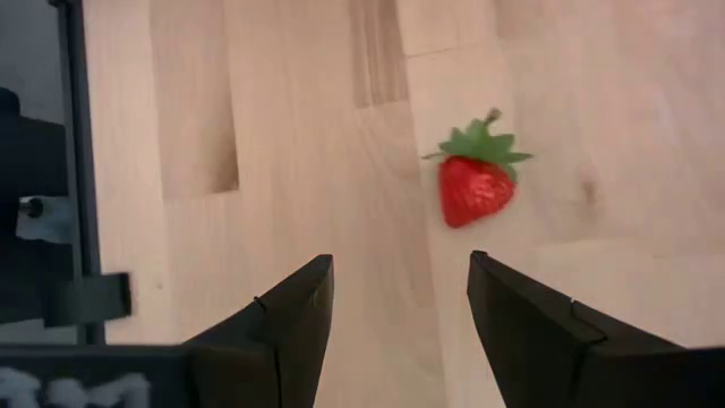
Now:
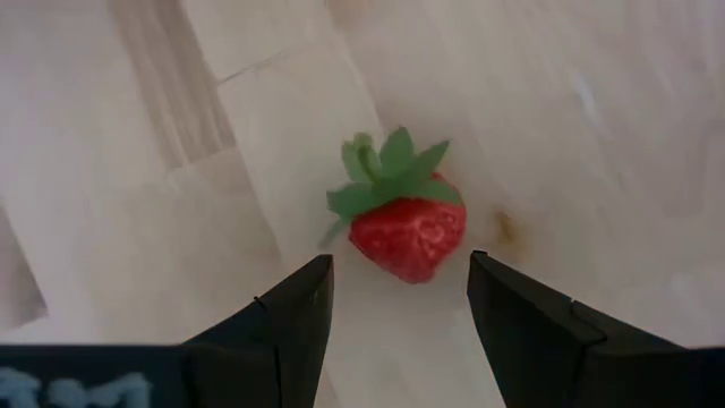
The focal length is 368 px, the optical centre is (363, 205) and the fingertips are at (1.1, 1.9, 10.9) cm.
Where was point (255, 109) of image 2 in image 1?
[428, 79]
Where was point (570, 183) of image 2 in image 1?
[641, 170]
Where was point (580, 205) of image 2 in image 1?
[646, 187]
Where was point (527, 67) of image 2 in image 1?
[626, 87]
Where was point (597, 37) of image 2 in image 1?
[682, 76]
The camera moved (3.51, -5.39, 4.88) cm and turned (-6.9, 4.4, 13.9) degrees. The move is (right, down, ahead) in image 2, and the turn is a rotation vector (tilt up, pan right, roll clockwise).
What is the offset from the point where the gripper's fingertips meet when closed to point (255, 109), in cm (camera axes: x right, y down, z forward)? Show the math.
In image 1: (428, 79)
Lens distortion: small
With the camera's turn undone = (428, 79) rotated by (6.9, -4.4, -13.9) degrees = (363, 19)
Shift in x = 363 - 255 = 108 px
Pixels from centre = 363 - 363 = 0 px
Depth = (focal length * move right - pixels from centre * move ahead) / shift = (368 * 3.51 - 0 * 4.88) / 108 = (1291.68 - 0) / 108 = 1291.68 / 108 = 12.0 cm
Right of the camera = (x - centre x) * depth / focal length = (255 - 363) * 12.0 / 368 = -3.5 cm
Down from the camera = (y - centre y) * depth / focal length = (109 - 205) * 12.0 / 368 = -3.1 cm
Offset = (right, down, depth) - fingertips = (-3.5, -3.1, 12.0) - (1.1, 1.9, 10.9) = (-4.6, -5.0, 1.1) cm
Would the fingertips close on that exact spot? no
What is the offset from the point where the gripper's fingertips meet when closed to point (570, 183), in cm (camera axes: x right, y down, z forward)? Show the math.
In image 1: (641, 170)
Lens distortion: small
With the camera's turn undone = (641, 170) rotated by (6.9, -4.4, -13.9) degrees = (585, 66)
Shift in y = 66 - 183 = -117 px
Pixels from centre = 66 - 205 = -139 px
Depth = (focal length * move down - pixels from centre * move ahead) / shift = (368 * (-5.39) - (-139) * 4.88) / (-117) = (-1983.52 - (-678.32)) / (-117) = -1305.2 / (-117) = 11.2 cm
Right of the camera = (x - centre x) * depth / focal length = (570 - 363) * 11.2 / 368 = 6.3 cm
Down from the camera = (y - centre y) * depth / focal length = (183 - 205) * 11.2 / 368 = -0.7 cm
Offset = (right, down, depth) - fingertips = (6.3, -0.7, 11.2) - (1.1, 1.9, 10.9) = (5.2, -2.6, 0.3) cm
Would the fingertips close on that exact spot? no
